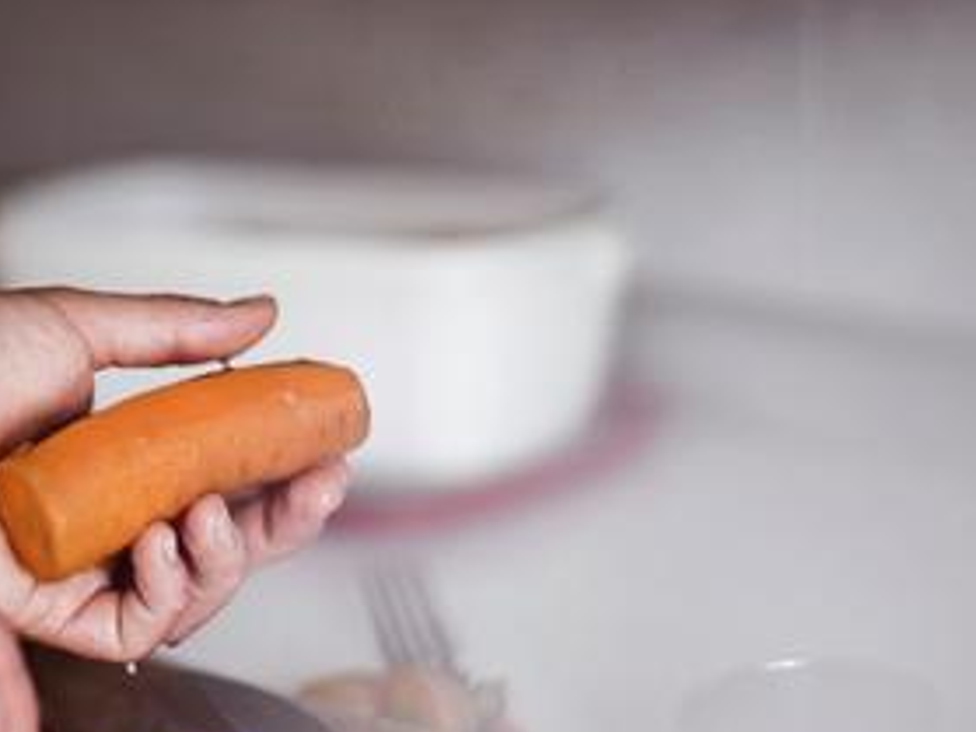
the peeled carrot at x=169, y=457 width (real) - 3.7 cm
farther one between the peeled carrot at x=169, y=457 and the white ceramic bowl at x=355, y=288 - the white ceramic bowl
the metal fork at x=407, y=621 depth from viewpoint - 134.2 cm
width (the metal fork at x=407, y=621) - 2.3 cm
